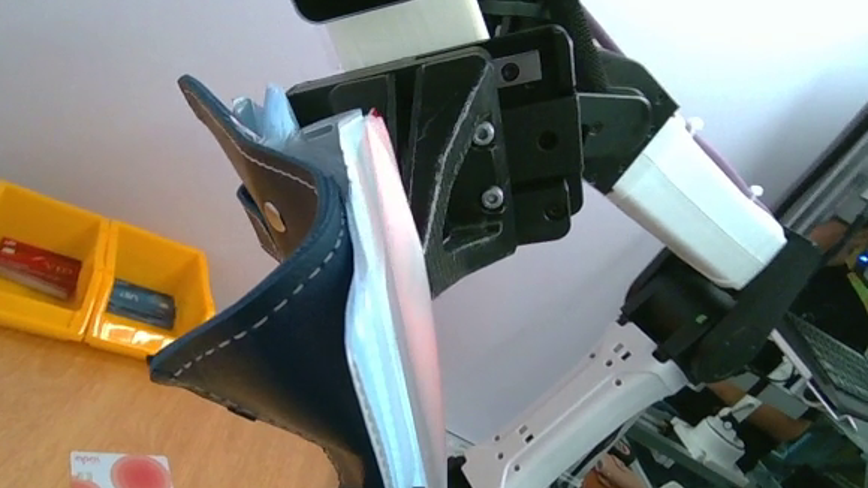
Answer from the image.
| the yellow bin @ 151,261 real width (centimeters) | 12 |
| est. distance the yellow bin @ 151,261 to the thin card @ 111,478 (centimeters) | 32 |
